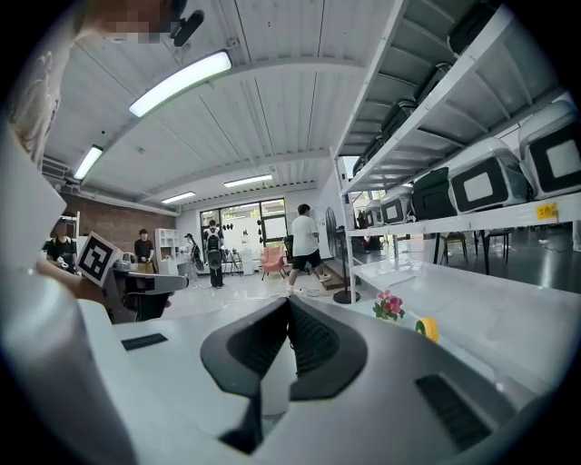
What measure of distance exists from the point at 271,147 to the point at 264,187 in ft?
6.786

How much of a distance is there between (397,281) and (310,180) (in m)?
4.221

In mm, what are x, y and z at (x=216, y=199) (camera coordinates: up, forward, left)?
(1142, 4574, 2683)

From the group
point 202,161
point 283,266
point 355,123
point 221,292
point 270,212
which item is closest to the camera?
point 355,123

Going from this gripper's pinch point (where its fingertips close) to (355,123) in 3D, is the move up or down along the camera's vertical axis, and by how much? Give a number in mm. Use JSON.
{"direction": "up", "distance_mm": 910}

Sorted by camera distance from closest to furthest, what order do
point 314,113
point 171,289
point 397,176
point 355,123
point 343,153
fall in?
point 171,289
point 355,123
point 397,176
point 343,153
point 314,113

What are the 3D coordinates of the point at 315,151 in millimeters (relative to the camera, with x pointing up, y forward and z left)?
(1783, 2798, -561)

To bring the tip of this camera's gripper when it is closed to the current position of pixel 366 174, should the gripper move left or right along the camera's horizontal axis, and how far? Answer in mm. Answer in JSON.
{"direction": "right", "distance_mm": 542}

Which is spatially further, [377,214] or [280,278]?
[280,278]

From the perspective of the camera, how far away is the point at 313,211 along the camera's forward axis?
14.829 ft

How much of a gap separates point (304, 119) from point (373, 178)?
1.731m

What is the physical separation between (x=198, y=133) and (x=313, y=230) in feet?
8.582

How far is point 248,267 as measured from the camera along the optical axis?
441.2cm

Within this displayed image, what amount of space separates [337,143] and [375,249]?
11.790ft

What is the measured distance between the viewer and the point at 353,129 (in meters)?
0.940

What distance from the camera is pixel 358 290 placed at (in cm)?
216.0

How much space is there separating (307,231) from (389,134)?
1869 mm

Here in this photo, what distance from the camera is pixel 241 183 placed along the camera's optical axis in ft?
10.206

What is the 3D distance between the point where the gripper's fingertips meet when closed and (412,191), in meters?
0.938

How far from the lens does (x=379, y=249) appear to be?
4180 millimetres

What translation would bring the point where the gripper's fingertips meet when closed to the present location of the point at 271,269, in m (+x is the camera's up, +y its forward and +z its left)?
(-0.983, 3.483, 0.490)

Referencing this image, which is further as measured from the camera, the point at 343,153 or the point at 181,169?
the point at 181,169

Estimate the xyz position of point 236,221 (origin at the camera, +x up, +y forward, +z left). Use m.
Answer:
(0.334, 4.582, 1.875)

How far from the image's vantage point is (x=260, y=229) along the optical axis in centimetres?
453.3

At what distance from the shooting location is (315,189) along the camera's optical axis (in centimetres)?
458.8

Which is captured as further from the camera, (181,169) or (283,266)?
(283,266)

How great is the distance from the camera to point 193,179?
286.8cm
